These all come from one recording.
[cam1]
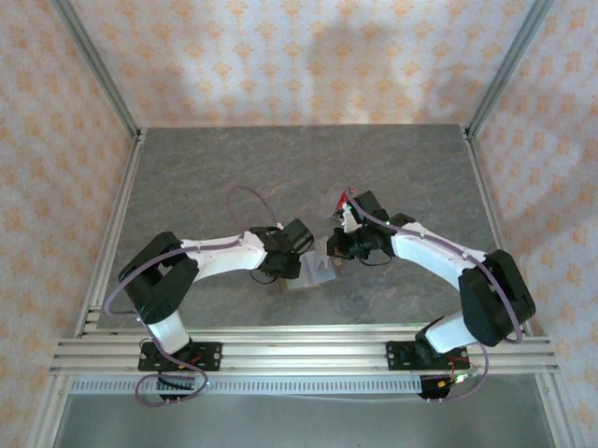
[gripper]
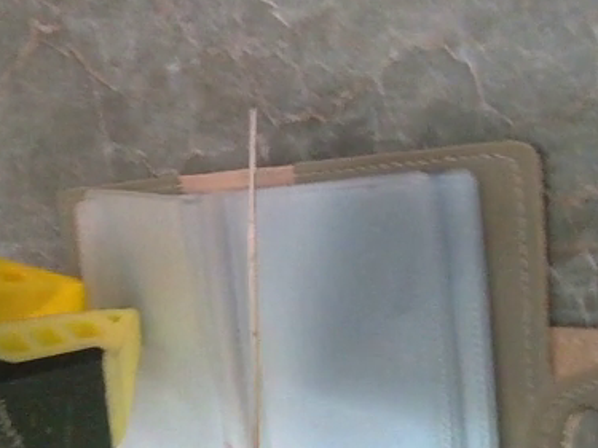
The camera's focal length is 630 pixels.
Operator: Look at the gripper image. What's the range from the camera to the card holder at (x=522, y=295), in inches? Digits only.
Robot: 5.6
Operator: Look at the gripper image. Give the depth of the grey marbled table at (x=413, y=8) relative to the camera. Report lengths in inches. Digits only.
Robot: 5.7
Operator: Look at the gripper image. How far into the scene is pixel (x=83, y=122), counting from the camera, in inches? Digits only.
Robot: 8.2
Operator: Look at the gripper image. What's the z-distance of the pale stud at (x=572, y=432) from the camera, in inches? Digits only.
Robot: 5.5
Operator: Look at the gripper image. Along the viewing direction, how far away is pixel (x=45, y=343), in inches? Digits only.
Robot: 6.3
